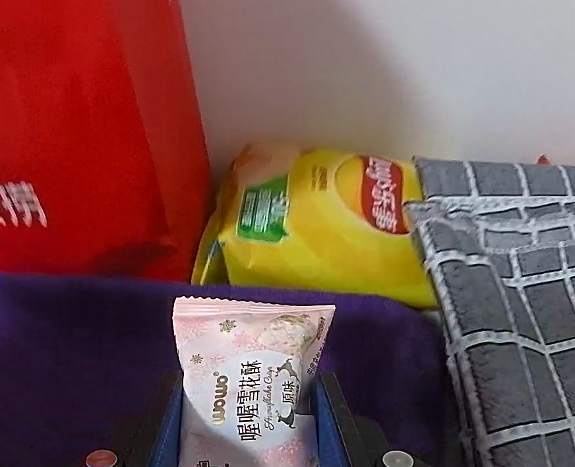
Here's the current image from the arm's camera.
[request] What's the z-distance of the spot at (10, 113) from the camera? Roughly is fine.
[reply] 14 cm
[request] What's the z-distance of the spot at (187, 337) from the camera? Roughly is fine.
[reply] 12 cm
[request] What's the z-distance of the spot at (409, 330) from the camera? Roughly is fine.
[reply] 19 cm
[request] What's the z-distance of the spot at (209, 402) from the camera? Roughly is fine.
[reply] 10 cm
